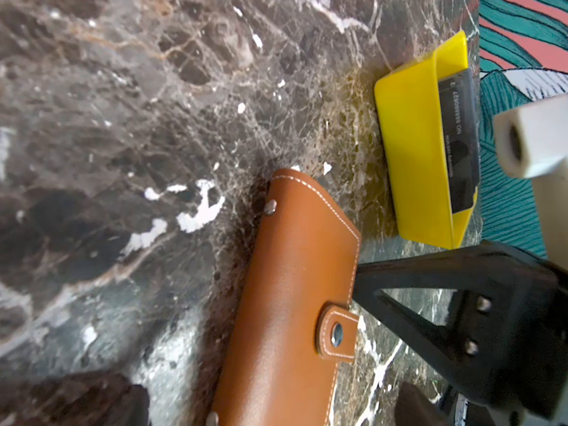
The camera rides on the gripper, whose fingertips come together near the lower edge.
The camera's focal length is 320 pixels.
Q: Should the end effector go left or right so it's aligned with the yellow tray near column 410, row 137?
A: right
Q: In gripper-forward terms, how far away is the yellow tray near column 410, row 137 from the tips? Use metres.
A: 0.146
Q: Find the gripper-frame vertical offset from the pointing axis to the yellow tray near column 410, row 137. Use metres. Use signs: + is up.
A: 0.036
